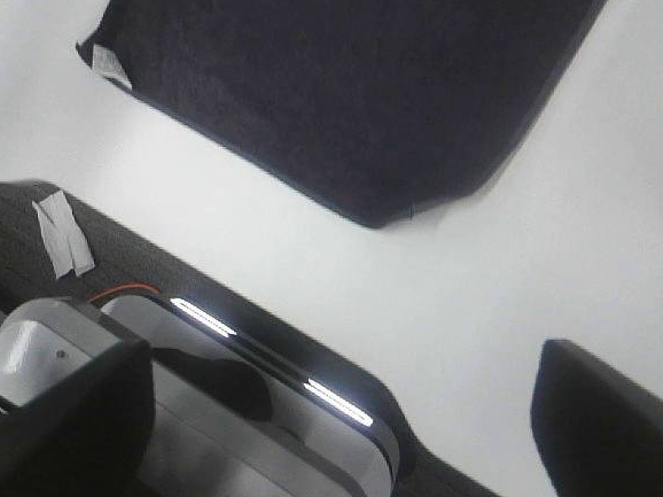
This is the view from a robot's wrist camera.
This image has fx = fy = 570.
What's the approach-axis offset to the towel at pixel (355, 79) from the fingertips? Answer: 32.6 cm.
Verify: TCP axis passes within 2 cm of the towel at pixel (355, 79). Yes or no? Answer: No.
